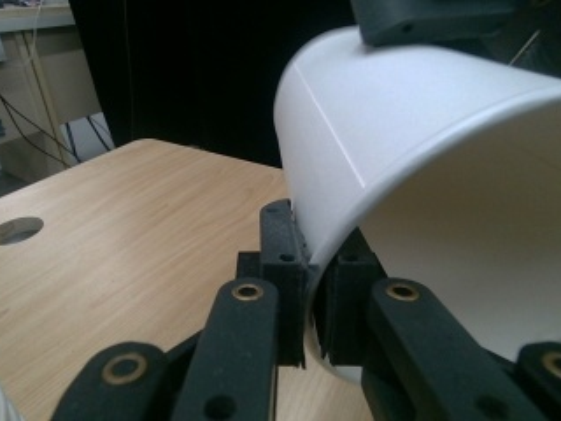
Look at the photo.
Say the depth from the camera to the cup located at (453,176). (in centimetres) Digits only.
17.1

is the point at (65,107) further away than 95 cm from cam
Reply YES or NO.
YES.

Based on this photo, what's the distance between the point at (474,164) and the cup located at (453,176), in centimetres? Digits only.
1.0

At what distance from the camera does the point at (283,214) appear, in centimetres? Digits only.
10.4

